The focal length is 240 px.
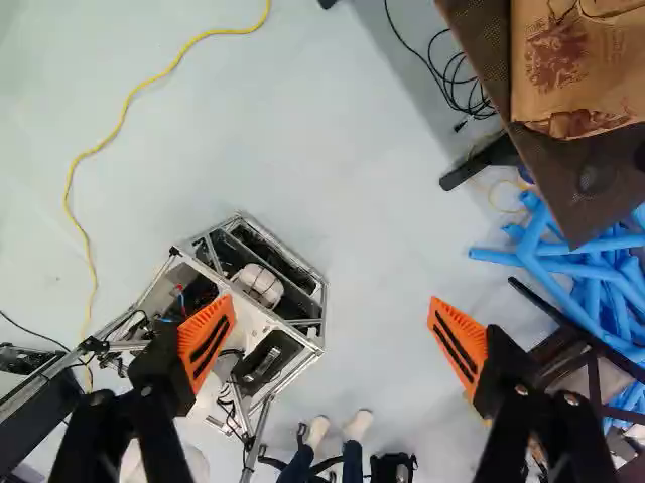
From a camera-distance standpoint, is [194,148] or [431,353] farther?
[431,353]

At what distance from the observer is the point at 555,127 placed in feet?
1.35

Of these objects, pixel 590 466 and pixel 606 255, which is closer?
pixel 590 466

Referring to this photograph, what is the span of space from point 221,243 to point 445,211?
39.25 inches

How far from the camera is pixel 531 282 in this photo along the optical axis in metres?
1.27

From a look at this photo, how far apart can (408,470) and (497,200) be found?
1.87 m

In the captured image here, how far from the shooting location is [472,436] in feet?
5.44

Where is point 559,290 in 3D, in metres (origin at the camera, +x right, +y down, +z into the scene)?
(1.049, 0.181, 1.091)

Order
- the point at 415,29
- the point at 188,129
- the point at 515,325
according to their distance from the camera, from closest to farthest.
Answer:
the point at 415,29, the point at 188,129, the point at 515,325

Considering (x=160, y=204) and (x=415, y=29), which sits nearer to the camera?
(x=415, y=29)

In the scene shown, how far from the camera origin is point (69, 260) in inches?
50.19

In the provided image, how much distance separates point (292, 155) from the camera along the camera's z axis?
3.583 feet

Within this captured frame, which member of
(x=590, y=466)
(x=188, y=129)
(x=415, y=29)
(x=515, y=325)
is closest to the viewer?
(x=590, y=466)

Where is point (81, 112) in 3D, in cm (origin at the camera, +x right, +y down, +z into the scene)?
(-112.2, -62.2, 103.4)

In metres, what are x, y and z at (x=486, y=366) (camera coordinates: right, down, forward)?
(0.073, 0.055, 0.113)

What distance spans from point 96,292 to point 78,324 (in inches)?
11.51

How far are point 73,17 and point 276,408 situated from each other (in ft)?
7.47

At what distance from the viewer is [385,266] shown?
125.8cm

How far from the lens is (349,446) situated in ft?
5.00

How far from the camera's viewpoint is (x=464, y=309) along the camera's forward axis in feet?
4.36

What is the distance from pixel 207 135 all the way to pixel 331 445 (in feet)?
6.98

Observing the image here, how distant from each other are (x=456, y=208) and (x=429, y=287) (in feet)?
1.40

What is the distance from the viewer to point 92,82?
1.00m
